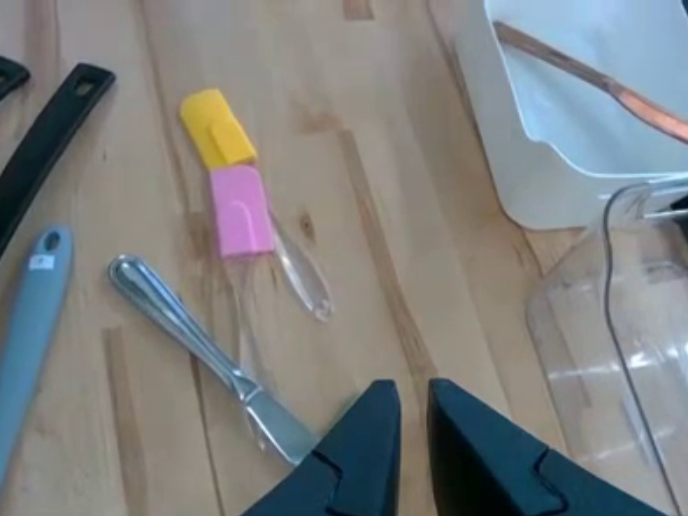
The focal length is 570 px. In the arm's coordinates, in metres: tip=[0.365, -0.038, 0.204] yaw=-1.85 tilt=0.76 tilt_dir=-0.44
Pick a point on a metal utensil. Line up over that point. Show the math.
Metal utensil: pixel (134, 278)
Going straight down, the gripper lands at: (323, 495)
Error right in the image ≈ -0.111 m
Error up in the image ≈ 0.113 m
Image right, in the arm's axes = (cos(yaw), sin(yaw)) = (cos(-1.85), sin(-1.85)) = (-0.276, -0.961)
Image up, in the arm's axes = (-sin(yaw), cos(yaw)) = (0.961, -0.276)
Move = error right × image right + error up × image up = -0.111 × (-0.276, -0.961) + 0.113 × (0.961, -0.276) = (0.139, 0.075) m
New position = tip + move = (0.365, -0.038) + (0.139, 0.075) = (0.504, 0.037) m
Distance to move = √(0.139² + 0.075²) = 0.158 m
Already lined up (within 0.02 m)? 0.158 ≥ 0.02, so no
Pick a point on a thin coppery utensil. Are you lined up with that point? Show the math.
Thin coppery utensil: pixel (637, 104)
Going straight down, the gripper lands at: (323, 495)
Error right in the image ≈ 0.196 m
Error up in the image ≈ 0.248 m
Image right, in the arm's axes = (cos(yaw), sin(yaw)) = (cos(-1.85), sin(-1.85)) = (-0.276, -0.961)
Image up, in the arm's axes = (-sin(yaw), cos(yaw)) = (0.961, -0.276)
Move = error right × image right + error up × image up = 0.196 × (-0.276, -0.961) + 0.248 × (0.961, -0.276) = (0.184, -0.257) m
New position = tip + move = (0.365, -0.038) + (0.184, -0.257) = (0.549, -0.295) m
Distance to move = √(0.184² + (-0.257)²) = 0.316 m
Lined up (within 0.02 m)? 0.316 ≥ 0.02, so no
